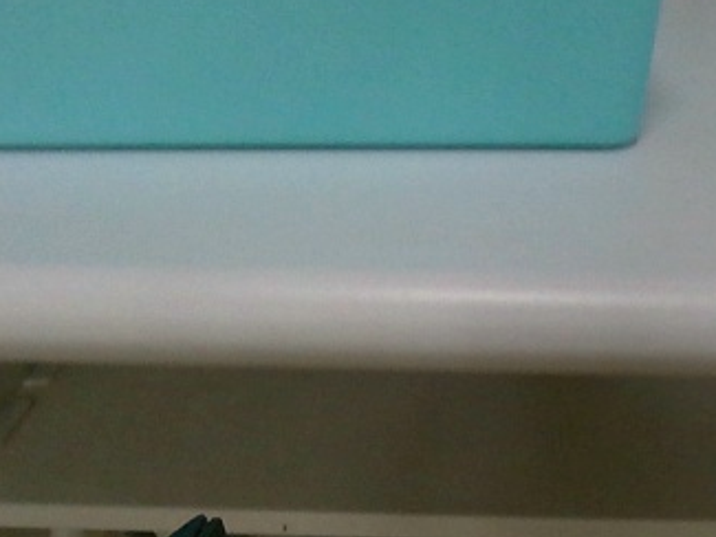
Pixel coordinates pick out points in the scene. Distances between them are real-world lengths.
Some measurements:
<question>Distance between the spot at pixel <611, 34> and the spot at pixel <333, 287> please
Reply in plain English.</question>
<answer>Straight-line distance, the spot at pixel <611, 34> to the spot at pixel <333, 287>: 129 millimeters.</answer>
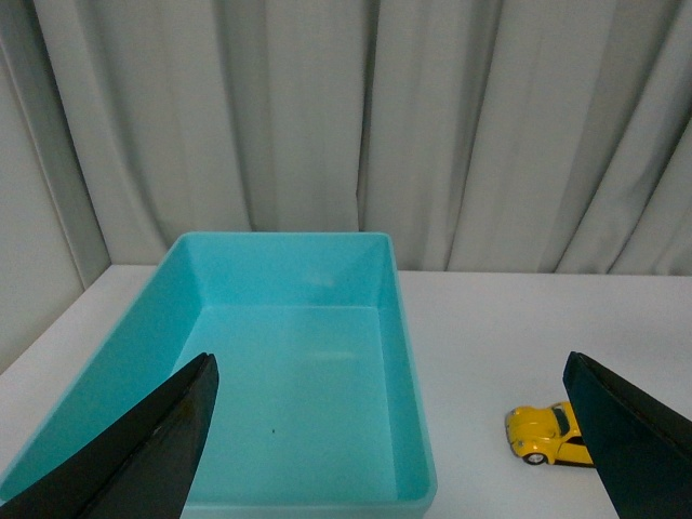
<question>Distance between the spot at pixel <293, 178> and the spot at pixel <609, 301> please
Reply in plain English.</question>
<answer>Straight-line distance, the spot at pixel <293, 178> to the spot at pixel <609, 301>: 432 millimeters.</answer>
